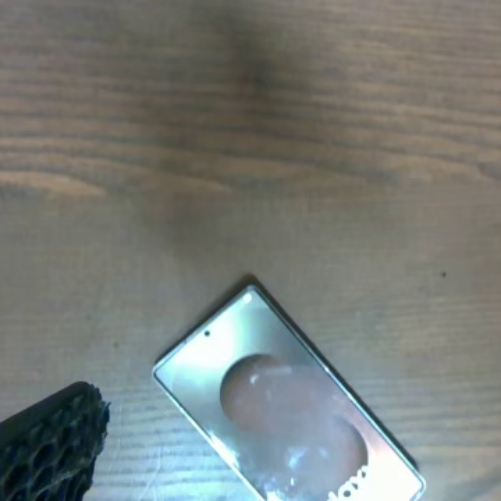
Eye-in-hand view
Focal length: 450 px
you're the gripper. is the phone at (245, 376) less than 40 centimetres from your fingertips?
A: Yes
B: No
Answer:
A
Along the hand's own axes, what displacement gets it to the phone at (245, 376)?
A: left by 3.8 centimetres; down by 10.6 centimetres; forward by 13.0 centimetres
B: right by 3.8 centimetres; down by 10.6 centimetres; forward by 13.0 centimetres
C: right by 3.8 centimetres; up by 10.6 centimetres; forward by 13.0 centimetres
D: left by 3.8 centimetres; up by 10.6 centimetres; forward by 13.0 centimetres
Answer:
A
